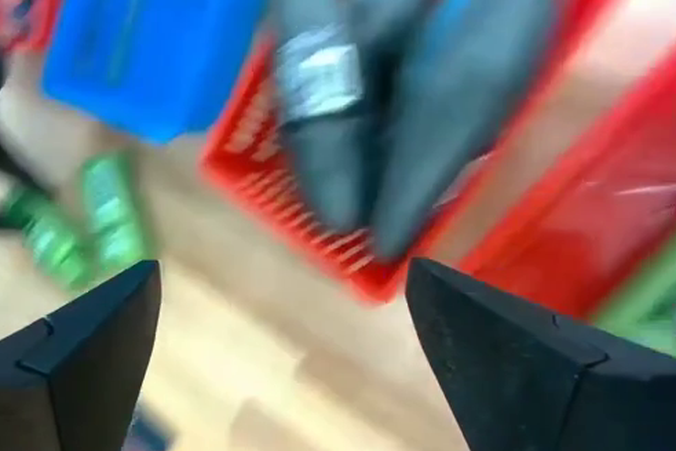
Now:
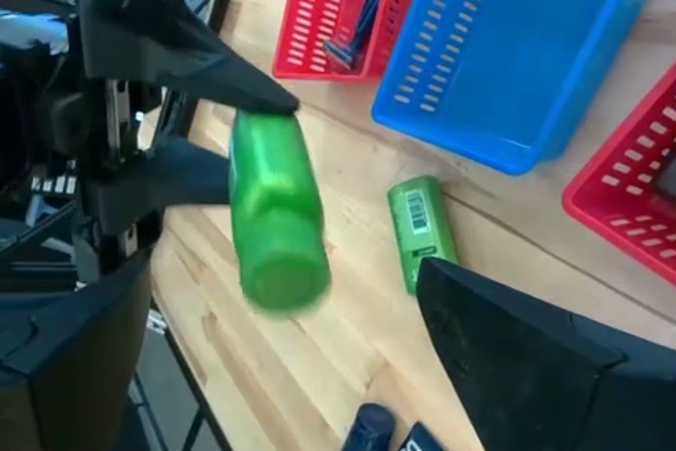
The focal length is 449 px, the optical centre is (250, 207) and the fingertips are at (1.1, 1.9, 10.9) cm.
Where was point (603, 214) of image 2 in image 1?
[231, 181]
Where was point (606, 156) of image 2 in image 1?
[223, 130]
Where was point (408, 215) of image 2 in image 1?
[92, 191]
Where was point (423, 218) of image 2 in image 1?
[109, 193]
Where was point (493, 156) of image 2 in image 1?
[142, 129]
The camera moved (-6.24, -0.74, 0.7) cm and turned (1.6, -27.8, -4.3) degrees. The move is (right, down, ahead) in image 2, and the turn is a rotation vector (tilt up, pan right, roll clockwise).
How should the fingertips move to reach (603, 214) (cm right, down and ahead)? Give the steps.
Same point in image 1: (231, 181)
Lens distortion: small
With the camera's turn undone = (231, 181) rotated by (-1.6, 27.8, 4.3) degrees = (464, 199)
Disparity in x = 464 - 603 = -139 px
Pixels from centre = 464 - 250 = 214 px
Depth = (focal length * move right - pixels from centre * move ahead) / disparity = (449 * (-6.24) - 214 * 0.7) / (-139) = (-2801.76 - 149.8) / (-139) = -2951.56 / (-139) = 21.2 cm
Right of the camera: about 16.9 cm
Down from the camera: about 0.3 cm
From the fingertips = (right, down, depth) - fingertips = (16.9, 0.3, 21.2) - (1.1, 1.9, 10.9) = (15.8, -1.6, 10.3) cm
Would the fingertips close on that exact spot? no
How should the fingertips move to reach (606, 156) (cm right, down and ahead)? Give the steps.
Same point in image 1: (223, 130)
Lens distortion: small
With the camera's turn undone = (223, 130) rotated by (-1.6, 27.8, 4.3) degrees = (459, 143)
Disparity in x = 459 - 606 = -147 px
Pixels from centre = 459 - 250 = 209 px
Depth = (focal length * move right - pixels from centre * move ahead) / disparity = (449 * (-6.24) - 209 * 0.7) / (-147) = (-2801.76 - 146.3) / (-147) = -2948.06 / (-147) = 20.1 cm
Right of the camera: about 16.2 cm
Down from the camera: about -2.3 cm
From the fingertips = (right, down, depth) - fingertips = (16.2, -2.3, 20.1) - (1.1, 1.9, 10.9) = (15.1, -4.2, 9.2) cm
Would the fingertips close on that exact spot? no
